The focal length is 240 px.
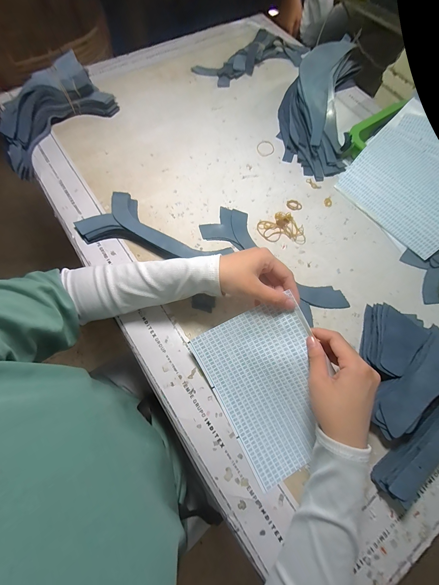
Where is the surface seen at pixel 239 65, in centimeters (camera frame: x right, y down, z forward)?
(4.8, -53.8, 57.0)

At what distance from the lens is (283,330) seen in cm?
30.2

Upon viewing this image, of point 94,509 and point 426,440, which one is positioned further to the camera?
point 426,440

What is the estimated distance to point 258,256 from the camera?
28.3 cm

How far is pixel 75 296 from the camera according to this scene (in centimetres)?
30.5

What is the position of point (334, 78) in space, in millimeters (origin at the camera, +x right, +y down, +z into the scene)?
(245, -457, 512)

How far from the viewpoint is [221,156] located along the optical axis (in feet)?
1.574

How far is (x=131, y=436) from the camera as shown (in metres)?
0.249

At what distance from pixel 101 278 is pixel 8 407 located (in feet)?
0.551

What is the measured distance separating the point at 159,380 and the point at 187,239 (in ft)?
0.747

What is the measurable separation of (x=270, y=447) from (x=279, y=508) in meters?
0.061

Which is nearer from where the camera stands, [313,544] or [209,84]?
[313,544]

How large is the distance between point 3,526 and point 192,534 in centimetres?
43.1

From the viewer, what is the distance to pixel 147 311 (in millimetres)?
359

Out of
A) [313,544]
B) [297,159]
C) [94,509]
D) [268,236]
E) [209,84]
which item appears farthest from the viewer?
[209,84]

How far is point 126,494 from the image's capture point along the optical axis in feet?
0.618

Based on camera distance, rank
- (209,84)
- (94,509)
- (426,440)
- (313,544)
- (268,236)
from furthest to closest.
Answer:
1. (209,84)
2. (268,236)
3. (426,440)
4. (313,544)
5. (94,509)

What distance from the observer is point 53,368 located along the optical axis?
240 millimetres

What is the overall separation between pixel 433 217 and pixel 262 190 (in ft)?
0.972

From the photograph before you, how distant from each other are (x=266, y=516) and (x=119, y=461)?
0.197 m

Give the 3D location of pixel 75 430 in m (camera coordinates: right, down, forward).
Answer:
(-0.115, 0.110, 0.192)

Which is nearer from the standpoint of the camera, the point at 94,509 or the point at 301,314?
the point at 94,509

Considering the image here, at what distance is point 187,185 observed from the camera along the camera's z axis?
1.461 ft
